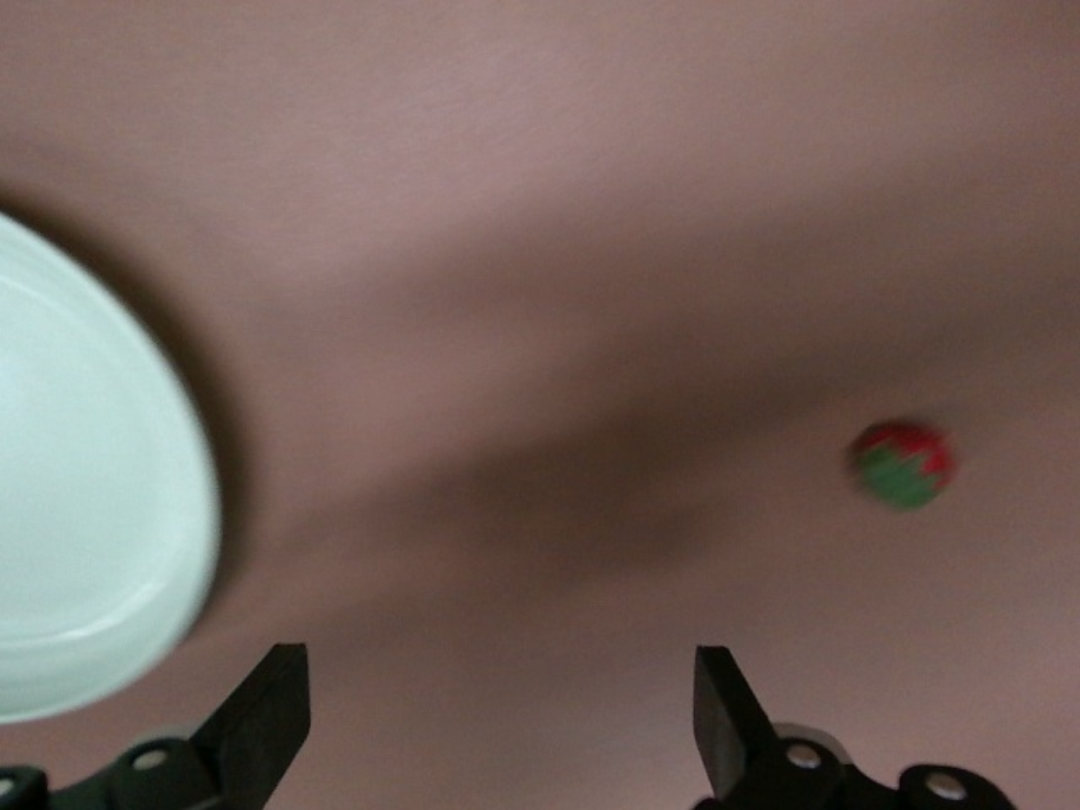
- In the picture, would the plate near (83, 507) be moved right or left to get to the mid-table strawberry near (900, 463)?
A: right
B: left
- A
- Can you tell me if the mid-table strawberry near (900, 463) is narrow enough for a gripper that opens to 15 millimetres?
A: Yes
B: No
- B
